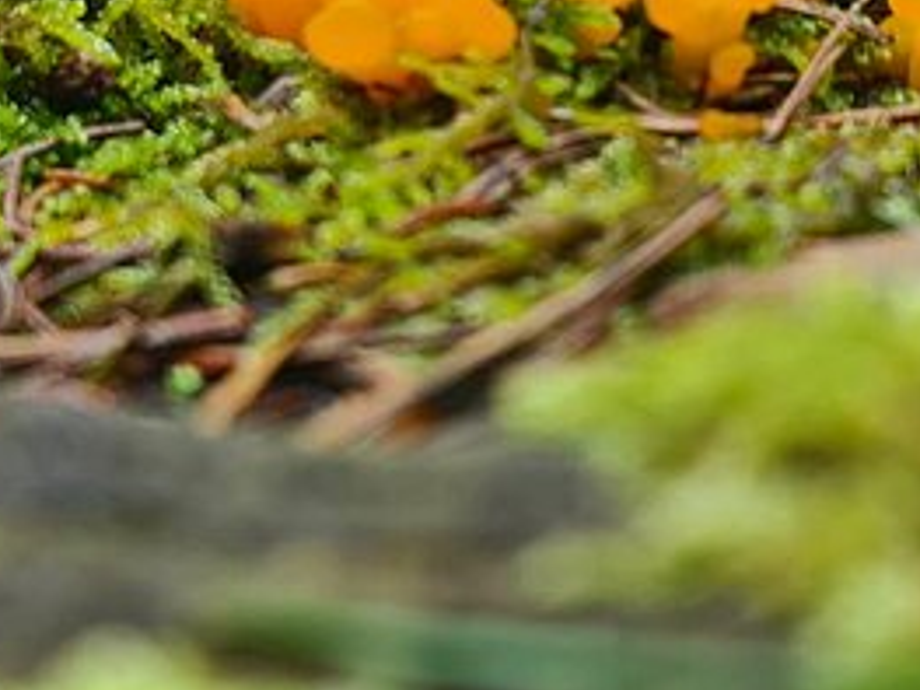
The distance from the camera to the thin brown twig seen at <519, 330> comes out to 16.2 cm.
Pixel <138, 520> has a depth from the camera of 14.4 cm.
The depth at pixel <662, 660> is 13.1 cm.
